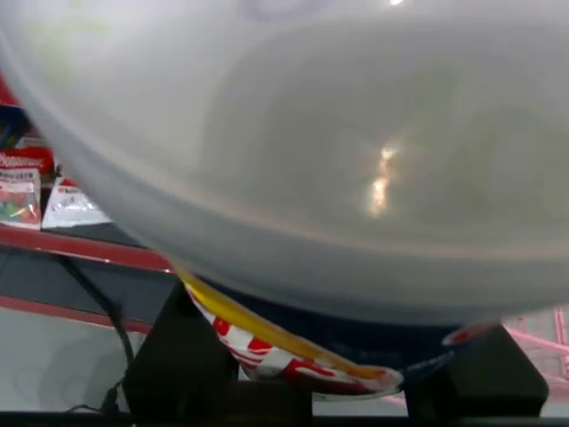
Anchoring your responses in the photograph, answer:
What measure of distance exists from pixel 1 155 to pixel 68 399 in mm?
680

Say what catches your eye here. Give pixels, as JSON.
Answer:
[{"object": "chip canister", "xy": [315, 154]}]

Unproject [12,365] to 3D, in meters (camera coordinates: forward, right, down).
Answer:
(1.078, -0.768, 0.430)

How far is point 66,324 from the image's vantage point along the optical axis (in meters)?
1.123

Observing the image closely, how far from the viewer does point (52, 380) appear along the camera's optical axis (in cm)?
106.4

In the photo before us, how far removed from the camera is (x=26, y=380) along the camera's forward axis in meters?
1.064

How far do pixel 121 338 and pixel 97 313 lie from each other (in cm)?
9.5

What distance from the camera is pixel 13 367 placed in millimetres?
1077

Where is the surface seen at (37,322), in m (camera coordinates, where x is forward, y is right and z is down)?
(1.125, -0.727, 0.319)

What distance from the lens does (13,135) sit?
82.3 centimetres

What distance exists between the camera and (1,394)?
104.9 cm

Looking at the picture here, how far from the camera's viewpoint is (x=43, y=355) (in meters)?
1.090

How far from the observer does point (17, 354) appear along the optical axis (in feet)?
3.578
